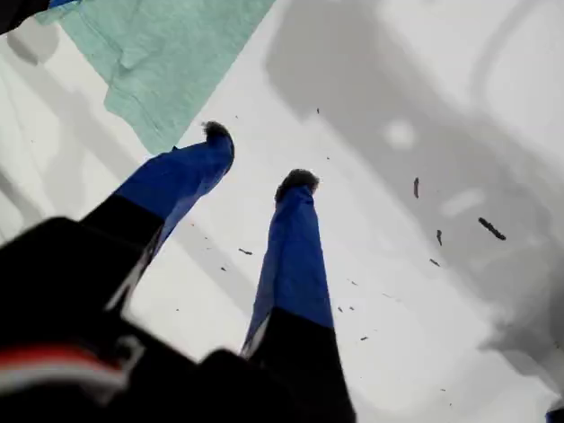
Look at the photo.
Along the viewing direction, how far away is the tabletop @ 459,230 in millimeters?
217 mm
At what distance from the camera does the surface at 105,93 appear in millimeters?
284 mm
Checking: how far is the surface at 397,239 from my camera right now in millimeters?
237 mm
